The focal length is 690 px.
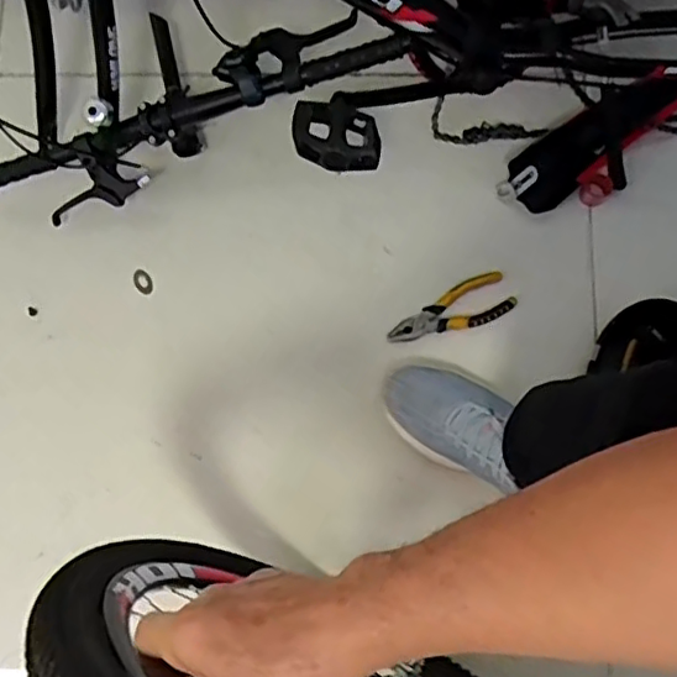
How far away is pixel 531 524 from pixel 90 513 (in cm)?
65.0

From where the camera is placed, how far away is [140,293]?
86.4 centimetres

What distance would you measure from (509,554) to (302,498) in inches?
21.55

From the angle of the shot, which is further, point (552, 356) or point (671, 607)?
point (552, 356)

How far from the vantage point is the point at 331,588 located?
1.173 ft

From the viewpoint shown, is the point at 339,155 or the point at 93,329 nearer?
the point at 339,155

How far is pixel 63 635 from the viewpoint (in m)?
0.395

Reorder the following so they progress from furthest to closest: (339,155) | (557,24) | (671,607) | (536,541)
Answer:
(557,24)
(339,155)
(536,541)
(671,607)

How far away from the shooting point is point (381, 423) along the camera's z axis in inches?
32.69

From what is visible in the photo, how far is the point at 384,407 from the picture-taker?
2.739 feet

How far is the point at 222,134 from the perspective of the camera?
86.7 centimetres

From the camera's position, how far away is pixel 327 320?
852mm

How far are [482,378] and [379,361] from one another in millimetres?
125

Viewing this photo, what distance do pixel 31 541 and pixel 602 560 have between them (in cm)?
73.0

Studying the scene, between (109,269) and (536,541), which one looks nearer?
(536,541)

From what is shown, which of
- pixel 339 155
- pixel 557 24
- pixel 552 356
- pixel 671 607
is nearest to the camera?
pixel 671 607

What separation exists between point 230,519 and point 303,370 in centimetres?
19.6

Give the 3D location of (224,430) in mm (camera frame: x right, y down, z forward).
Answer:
(-137, 110, 832)

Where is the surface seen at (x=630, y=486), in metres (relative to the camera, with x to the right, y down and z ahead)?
(0.116, 0.059, 0.276)

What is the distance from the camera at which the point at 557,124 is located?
34.14 inches

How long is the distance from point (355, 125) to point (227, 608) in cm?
50.2

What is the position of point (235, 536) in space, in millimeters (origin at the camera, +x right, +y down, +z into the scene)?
(-121, 232, 813)

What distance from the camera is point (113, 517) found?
813 mm
